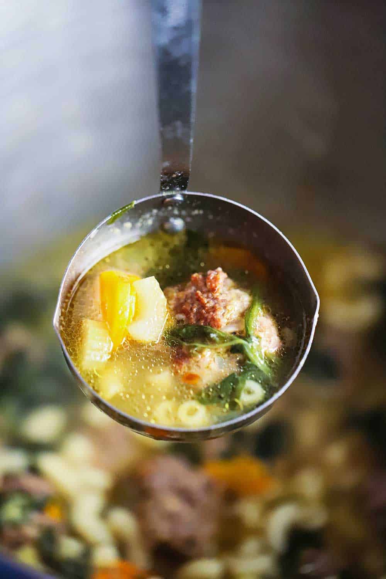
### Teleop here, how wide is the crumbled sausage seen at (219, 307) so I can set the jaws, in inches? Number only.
0.9

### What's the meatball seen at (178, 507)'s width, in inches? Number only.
1.2

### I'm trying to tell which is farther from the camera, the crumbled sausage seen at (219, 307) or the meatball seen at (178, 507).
meatball

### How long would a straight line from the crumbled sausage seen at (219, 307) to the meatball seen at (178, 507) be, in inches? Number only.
5.0

